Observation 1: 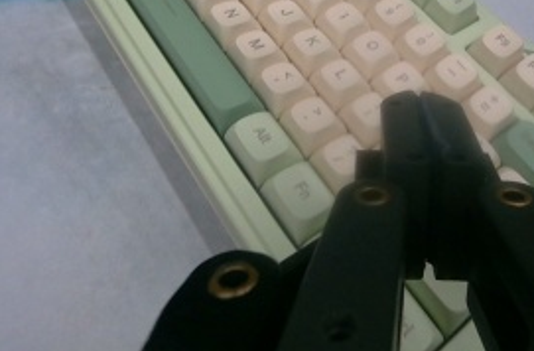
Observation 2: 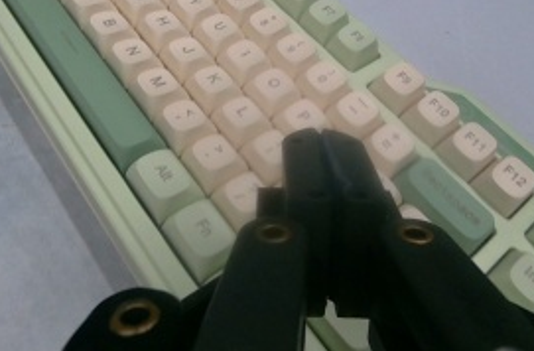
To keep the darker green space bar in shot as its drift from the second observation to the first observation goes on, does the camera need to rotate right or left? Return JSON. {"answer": "right"}
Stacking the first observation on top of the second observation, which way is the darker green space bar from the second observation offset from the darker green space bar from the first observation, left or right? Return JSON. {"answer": "left"}
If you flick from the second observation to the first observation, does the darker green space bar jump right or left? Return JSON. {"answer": "right"}
